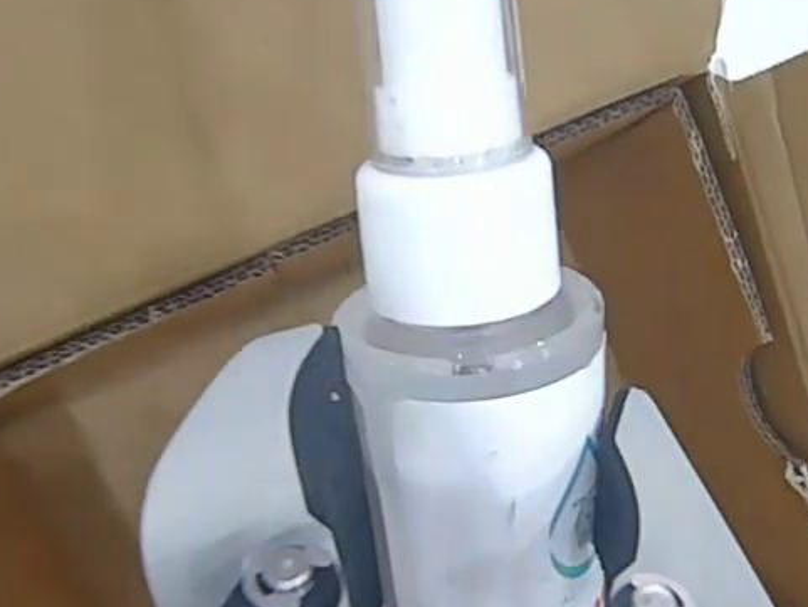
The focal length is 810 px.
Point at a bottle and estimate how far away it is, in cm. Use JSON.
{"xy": [477, 377], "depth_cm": 10.1}
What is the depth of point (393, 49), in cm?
9.2
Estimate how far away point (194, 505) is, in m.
0.10
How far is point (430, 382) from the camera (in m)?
0.10
